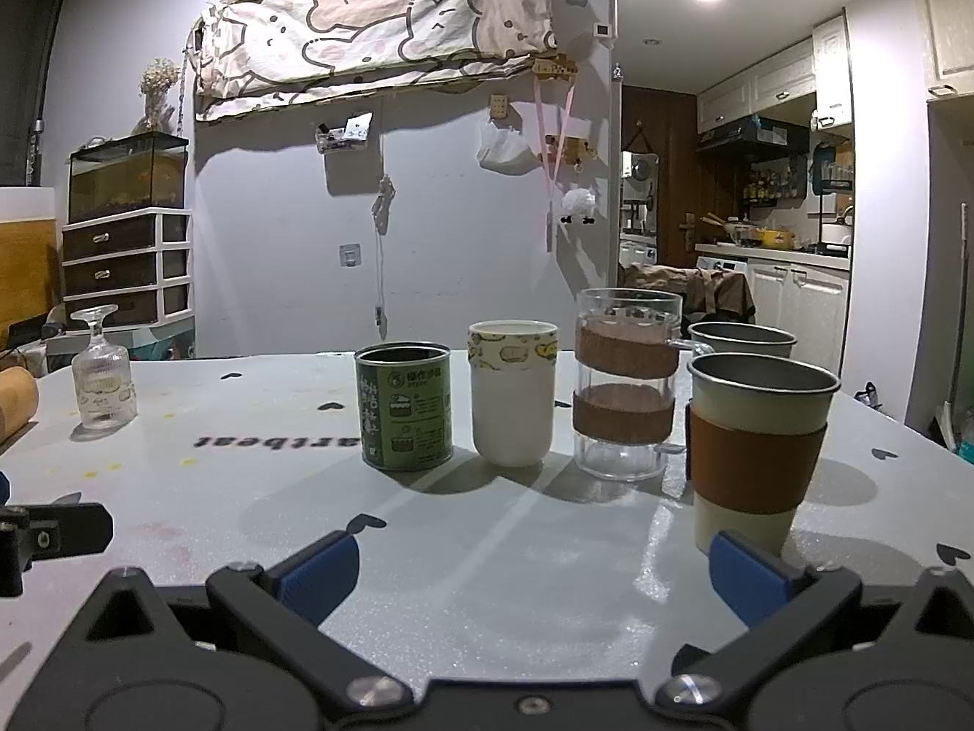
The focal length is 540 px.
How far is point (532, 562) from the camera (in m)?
0.280
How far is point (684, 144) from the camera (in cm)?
319.8
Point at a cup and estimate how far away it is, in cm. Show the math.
Location: (512, 353)
Endpoints: (471, 393), (554, 393)
Span in pixels = 554 − 471 = 83 px
Real span ≈ 5.8 cm
Depth = focal length × real span ÷ span in pixels = 540 × 5.8 ÷ 83 = 37.7 cm
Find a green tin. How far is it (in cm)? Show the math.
Location: (403, 379)
Endpoints: (358, 408), (449, 405)
Span in pixels = √((449 − 358)² + (408 − 405)²) = 91 px
Real span ≈ 6.7 cm
Depth = focal length × real span ÷ span in pixels = 540 × 6.7 ÷ 91 = 39.8 cm
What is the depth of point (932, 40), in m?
1.060
